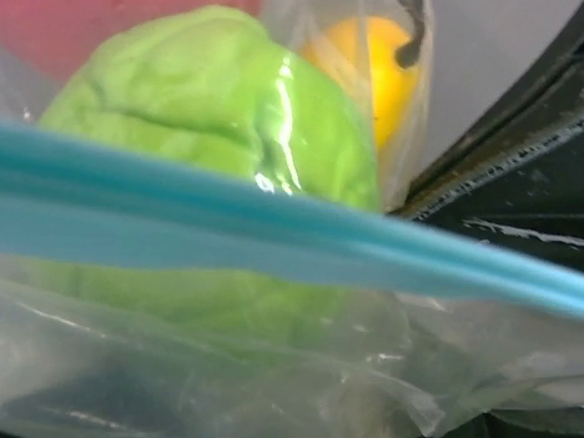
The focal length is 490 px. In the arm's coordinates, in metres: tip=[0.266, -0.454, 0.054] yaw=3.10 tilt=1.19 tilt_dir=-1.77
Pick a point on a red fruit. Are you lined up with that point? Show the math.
Red fruit: pixel (53, 36)
Where the gripper would land if lowered straight down: (257, 329)
Offset right in the image ~ -0.081 m
Offset up in the image ~ 0.100 m
Image right, in the arm's axes = (cos(yaw), sin(yaw)) = (cos(3.10), sin(3.10)) = (-0.999, 0.042)
Image up, in the arm's axes = (-sin(yaw), cos(yaw)) = (-0.042, -0.999)
Move = offset right * image right + offset up * image up = -0.081 * (-0.999, 0.042) + 0.100 * (-0.042, -0.999) = (0.077, -0.103) m
Goal = tip + move = (0.266, -0.454) + (0.077, -0.103) = (0.343, -0.557) m
Distance to move = sqrt(0.077**2 + (-0.103)**2) = 0.129 m
Lined up (within 0.02 m)? 0.129 >= 0.02, so no
